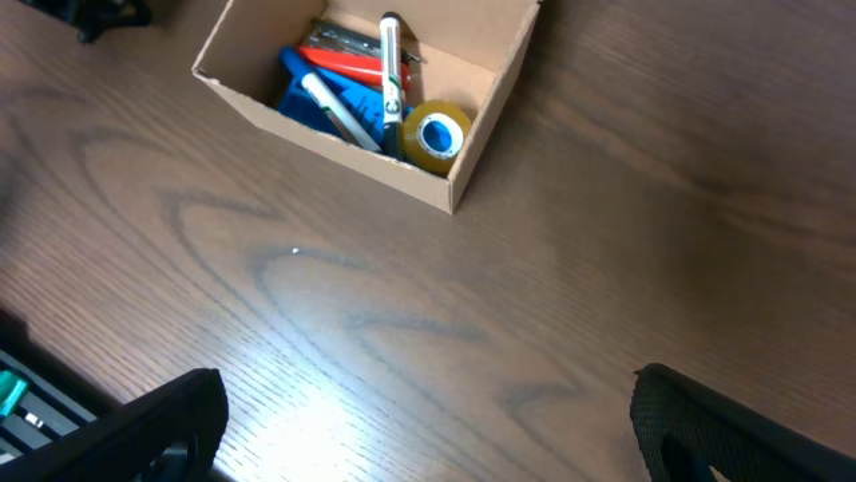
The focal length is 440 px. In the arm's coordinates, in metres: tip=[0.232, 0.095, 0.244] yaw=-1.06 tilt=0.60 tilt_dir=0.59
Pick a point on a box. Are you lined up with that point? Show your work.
Box: pixel (464, 34)
Where the gripper would land, going straight down: (443, 337)
Offset right in the picture ≈ 0.019 m
Offset up in the picture ≈ 0.236 m
Picture right, in the arm's axes = (cos(yaw), sin(yaw)) = (cos(-1.06), sin(-1.06)) = (0.489, -0.872)
Picture up, in the arm's axes = (-sin(yaw), cos(yaw)) = (0.872, 0.489)
Move = offset right × picture right + offset up × picture up = 0.019 × (0.489, -0.872) + 0.236 × (0.872, 0.489) = (0.215, 0.099) m
New position = tip + move = (0.232, 0.095) + (0.215, 0.099) = (0.447, 0.194) m
Distance to move = √(0.215² + 0.099²) = 0.237 m
Lined up (within 0.02 m)? 0.237 ≥ 0.02, so no
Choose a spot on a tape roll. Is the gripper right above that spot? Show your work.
Tape roll: pixel (438, 125)
Where the gripper would land, going straight down: (443, 337)
Offset right in the picture ≈ -0.003 m
Offset up in the picture ≈ 0.161 m
Picture right, in the arm's axes = (cos(yaw), sin(yaw)) = (cos(-1.06), sin(-1.06)) = (0.489, -0.872)
Picture up, in the arm's axes = (-sin(yaw), cos(yaw)) = (0.872, 0.489)
Move = offset right × picture right + offset up × picture up = -0.003 × (0.489, -0.872) + 0.161 × (0.872, 0.489) = (0.139, 0.081) m
New position = tip + move = (0.232, 0.095) + (0.139, 0.081) = (0.371, 0.176) m
Distance to move = √(0.139² + 0.081²) = 0.161 m
Lined up (within 0.02 m)? 0.161 ≥ 0.02, so no
